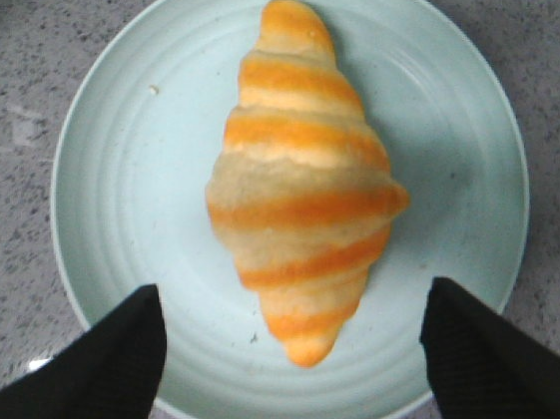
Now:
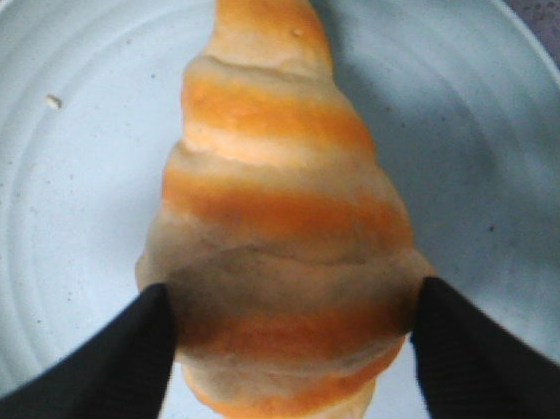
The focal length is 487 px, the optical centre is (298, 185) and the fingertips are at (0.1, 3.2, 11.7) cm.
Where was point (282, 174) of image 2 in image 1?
[300, 113]
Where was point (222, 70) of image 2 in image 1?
[265, 56]
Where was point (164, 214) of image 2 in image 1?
[225, 149]
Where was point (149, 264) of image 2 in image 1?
[214, 182]
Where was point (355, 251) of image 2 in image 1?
[347, 161]
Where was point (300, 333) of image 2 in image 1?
[311, 208]
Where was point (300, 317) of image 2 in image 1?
[312, 197]
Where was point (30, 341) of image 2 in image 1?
[126, 257]
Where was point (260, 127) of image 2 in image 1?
[287, 85]
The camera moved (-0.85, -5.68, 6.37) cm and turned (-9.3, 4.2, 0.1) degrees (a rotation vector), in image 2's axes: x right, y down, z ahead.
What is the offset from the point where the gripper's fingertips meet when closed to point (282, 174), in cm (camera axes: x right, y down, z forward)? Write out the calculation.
In image 1: (300, 113)
Lens distortion: small
Without the rotation = (300, 113) rotated by (9.3, -4.2, -0.1) degrees = (263, 29)
Shift in y = 29 − 174 = -145 px
Pixels from centre = 29 − 185 = -156 px
Depth = (focal length × move down − pixels from centre × move ahead) ÷ shift = (487 × (-5.68) − (-156) × 6.37) ÷ (-145) = (-2766.16 − (-993.72)) ÷ (-145) = -1772.44 ÷ (-145) = 12.2 cm
Right of the camera = (x − centre x) × depth ÷ focal length = (282 − 298) × 12.2 ÷ 487 = -0.4 cm
Down from the camera = (y − centre y) × depth ÷ focal length = (174 − 185) × 12.2 ÷ 487 = -0.3 cm
Offset = (right, down, depth) − fingertips = (-0.4, -0.3, 12.2) − (0.1, 3.2, 11.7) = (-0.5, -3.5, 0.5) cm
Between the fingers? no
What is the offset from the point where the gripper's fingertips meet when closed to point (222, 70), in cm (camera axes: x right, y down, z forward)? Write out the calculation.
In image 1: (265, 56)
Lens distortion: small
Without the rotation = (265, 56) rotated by (9.3, -4.2, -0.1) degrees = (225, -35)
Shift in y = -35 − 70 = -105 px
Pixels from centre = -35 − 185 = -220 px
Depth = (focal length × move down − pixels from centre × move ahead) ÷ shift = (487 × (-5.68) − (-220) × 6.37) ÷ (-105) = (-2766.16 − (-1401.4)) ÷ (-105) = -1364.76 ÷ (-105) = 13.0 cm
Right of the camera = (x − centre x) × depth ÷ focal length = (222 − 298) × 13.0 ÷ 487 = -2.0 cm
Down from the camera = (y − centre y) × depth ÷ focal length = (70 − 185) × 13.0 ÷ 487 = -3.1 cm
Offset = (right, down, depth) − fingertips = (-2.0, -3.1, 13.0) − (0.1, 3.2, 11.7) = (-2.1, -6.3, 1.3) cm
Between the fingers? no
